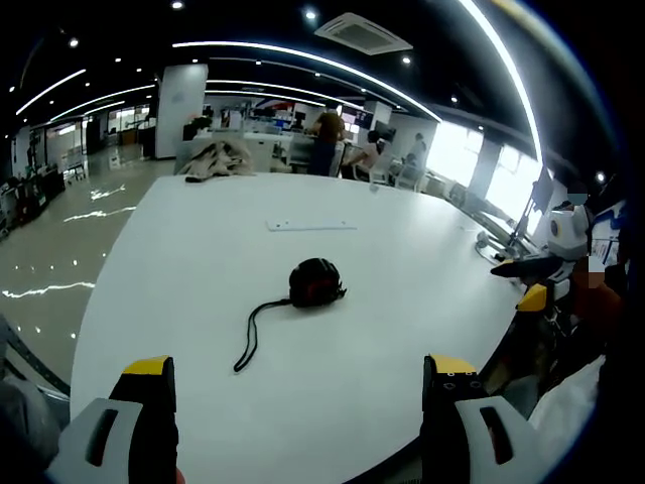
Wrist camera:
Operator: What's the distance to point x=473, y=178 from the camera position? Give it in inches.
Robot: 150.7
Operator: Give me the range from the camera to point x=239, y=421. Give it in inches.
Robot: 7.9
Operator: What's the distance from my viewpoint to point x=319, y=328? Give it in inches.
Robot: 13.8
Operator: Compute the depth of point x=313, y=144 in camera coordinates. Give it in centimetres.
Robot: 297.0
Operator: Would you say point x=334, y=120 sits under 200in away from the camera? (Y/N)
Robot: Y
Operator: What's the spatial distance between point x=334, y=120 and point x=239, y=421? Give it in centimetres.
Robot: 330.5
